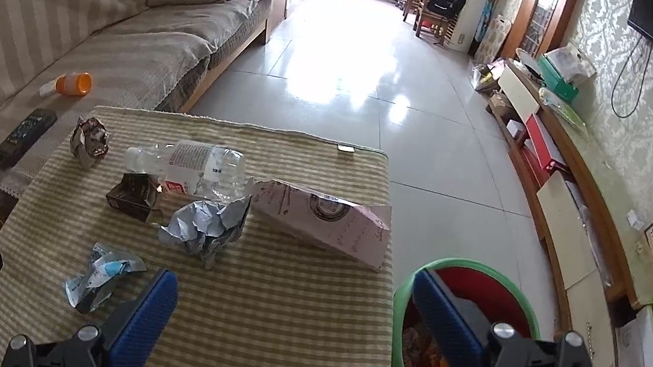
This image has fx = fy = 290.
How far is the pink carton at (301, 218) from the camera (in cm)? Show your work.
True size ~ 15.3 cm
Edges: (251, 207), (389, 239)
Apparent size = sqrt((389 - 251)**2 + (239 - 207)**2) = 142 px
Depth = focal length * true size / apparent size = 290 * 15.3 / 142 = 31.2 cm
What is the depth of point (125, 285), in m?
0.257
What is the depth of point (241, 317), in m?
0.259
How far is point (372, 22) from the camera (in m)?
2.511
